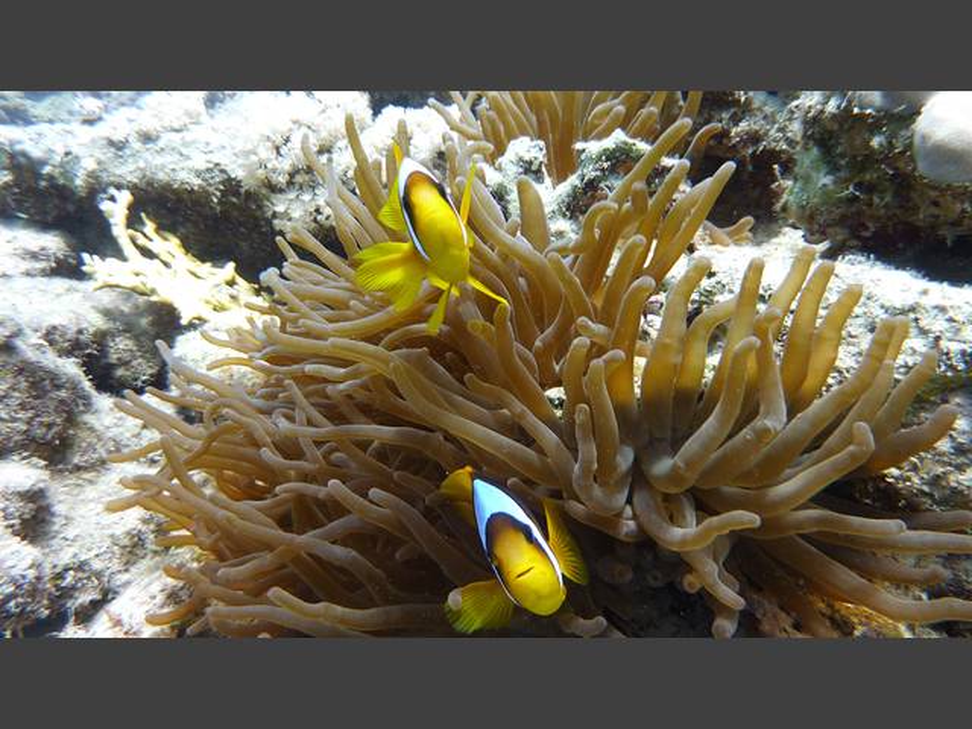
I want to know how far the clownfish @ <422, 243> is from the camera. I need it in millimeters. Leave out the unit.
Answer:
355
